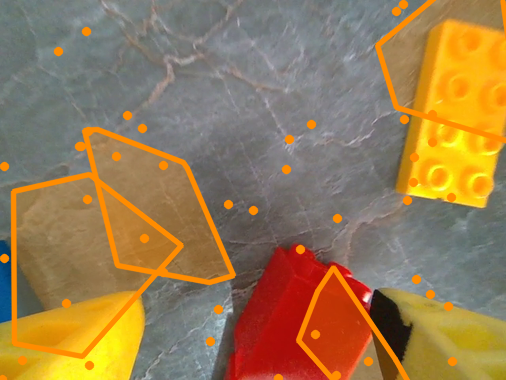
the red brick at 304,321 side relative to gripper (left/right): right
